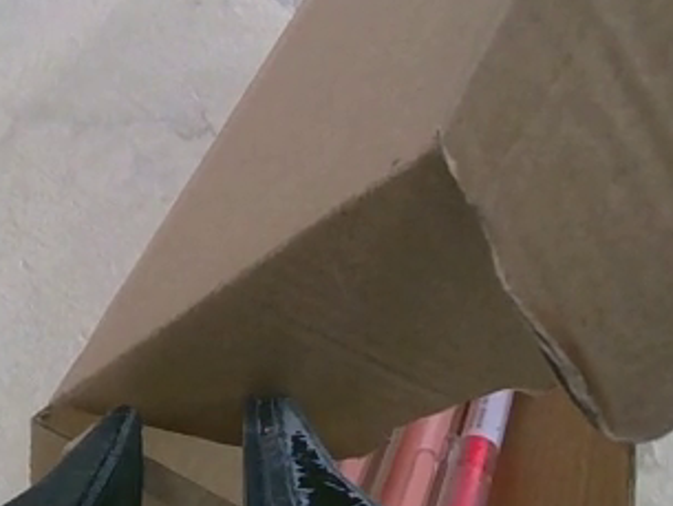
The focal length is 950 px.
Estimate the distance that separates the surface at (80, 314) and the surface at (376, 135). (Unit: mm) 138
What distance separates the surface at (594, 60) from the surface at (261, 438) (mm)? 72
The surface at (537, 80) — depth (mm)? 80
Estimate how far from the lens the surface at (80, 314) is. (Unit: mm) 225
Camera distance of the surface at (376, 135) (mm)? 108
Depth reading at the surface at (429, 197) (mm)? 95
